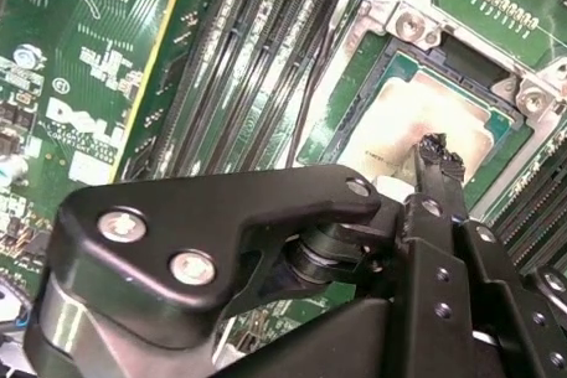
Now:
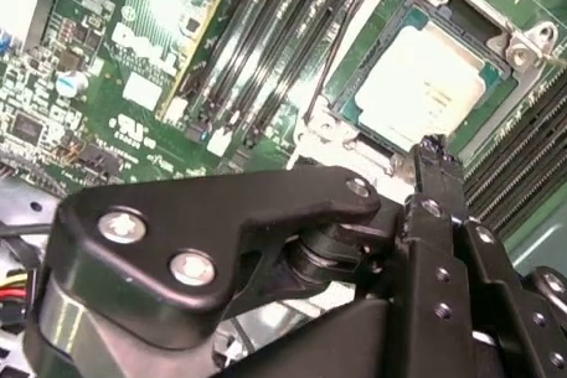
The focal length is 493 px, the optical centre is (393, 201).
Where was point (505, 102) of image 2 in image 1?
[519, 153]
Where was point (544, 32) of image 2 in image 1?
[561, 70]
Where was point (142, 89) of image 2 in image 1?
[89, 169]
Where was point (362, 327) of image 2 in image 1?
on the gripper
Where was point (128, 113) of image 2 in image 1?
hidden
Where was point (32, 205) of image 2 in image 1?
out of view
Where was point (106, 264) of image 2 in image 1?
on the gripper
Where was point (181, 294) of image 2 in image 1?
on the gripper
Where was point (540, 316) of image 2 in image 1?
on the gripper
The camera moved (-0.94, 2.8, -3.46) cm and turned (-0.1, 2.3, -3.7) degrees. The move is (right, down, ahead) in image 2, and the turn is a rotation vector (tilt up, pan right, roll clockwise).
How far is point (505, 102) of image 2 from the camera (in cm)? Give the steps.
Match in image 1: (519, 153)
Lens distortion: small
Corrected for the turn = (519, 153) rotated by (0.1, -2.3, 3.7) degrees = (501, 160)
Shift in y = 160 - 102 = 58 px
Pixels from centre = 160 - 201 = -41 px
Depth = (focal length · move down - pixels from centre · move ahead) / shift = (493 · 2.8 - (-41) · (-3.46)) / 58 = (1380.4 - 141.86) / 58 = 1238.54 / 58 = 21.4 cm
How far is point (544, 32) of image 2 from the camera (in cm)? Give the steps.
Match in image 1: (561, 70)
Lens distortion: small
Corrected for the turn = (561, 70) rotated by (0.1, -2.3, 3.7) degrees = (547, 81)
Shift in y = 81 - 32 = 49 px
Pixels from centre = 81 - 201 = -120 px
Depth = (focal length · move down - pixels from centre · move ahead) / shift = (493 · 2.8 - (-120) · (-3.46)) / 49 = (1380.4 - 415.2) / 49 = 965.2 / 49 = 19.7 cm
